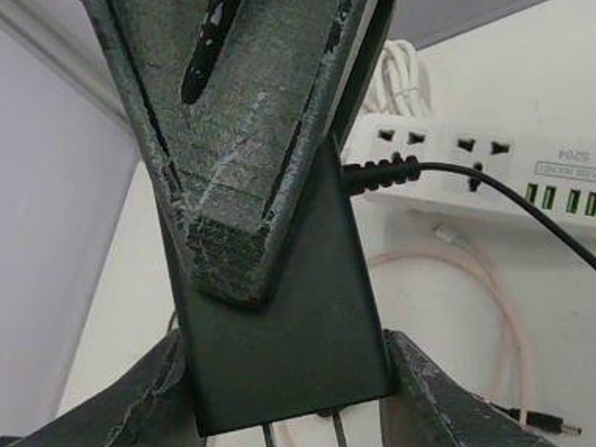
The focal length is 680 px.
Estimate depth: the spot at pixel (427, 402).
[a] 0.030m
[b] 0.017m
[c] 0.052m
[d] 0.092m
d
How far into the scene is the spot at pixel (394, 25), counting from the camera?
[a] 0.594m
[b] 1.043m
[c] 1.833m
a
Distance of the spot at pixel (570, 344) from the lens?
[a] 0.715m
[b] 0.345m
b
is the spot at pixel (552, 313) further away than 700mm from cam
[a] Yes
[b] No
b
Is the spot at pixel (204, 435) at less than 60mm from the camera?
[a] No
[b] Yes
a
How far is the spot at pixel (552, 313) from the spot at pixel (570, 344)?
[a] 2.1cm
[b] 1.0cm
a
